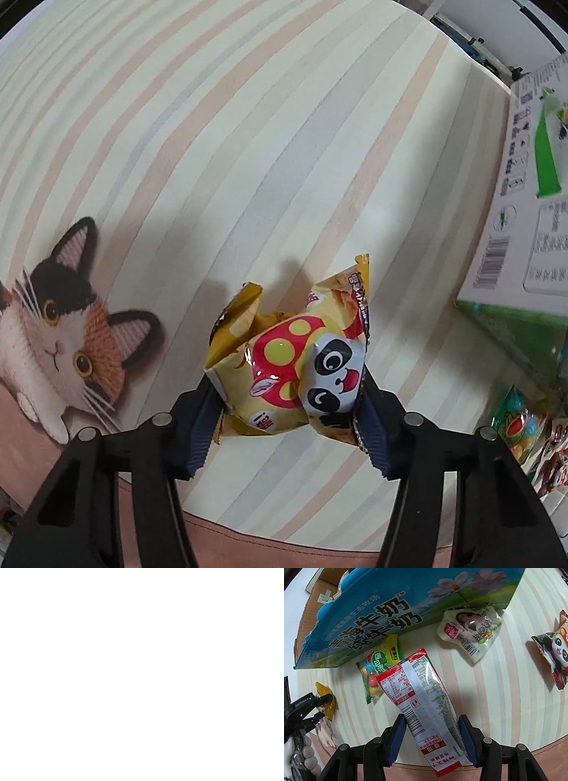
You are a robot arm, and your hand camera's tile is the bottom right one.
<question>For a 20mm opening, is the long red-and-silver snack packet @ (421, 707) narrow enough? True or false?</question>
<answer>False.</answer>
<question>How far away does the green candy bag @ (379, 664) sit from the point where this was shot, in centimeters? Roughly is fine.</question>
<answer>The green candy bag @ (379, 664) has a depth from the camera of 16cm.</answer>
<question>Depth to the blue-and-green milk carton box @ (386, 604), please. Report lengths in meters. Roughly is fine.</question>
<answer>The depth of the blue-and-green milk carton box @ (386, 604) is 0.08m.</answer>
